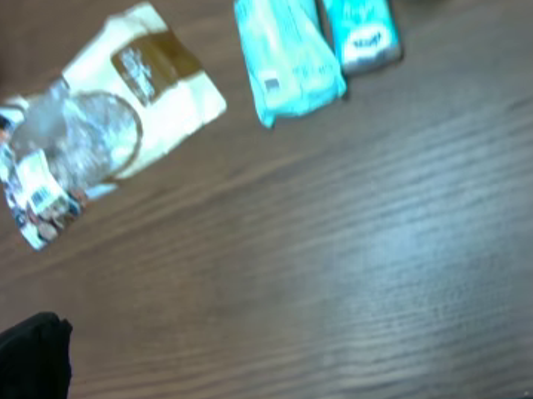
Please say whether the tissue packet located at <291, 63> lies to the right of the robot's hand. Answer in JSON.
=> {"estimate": false}
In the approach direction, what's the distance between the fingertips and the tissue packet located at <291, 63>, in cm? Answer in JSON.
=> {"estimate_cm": 32.8}
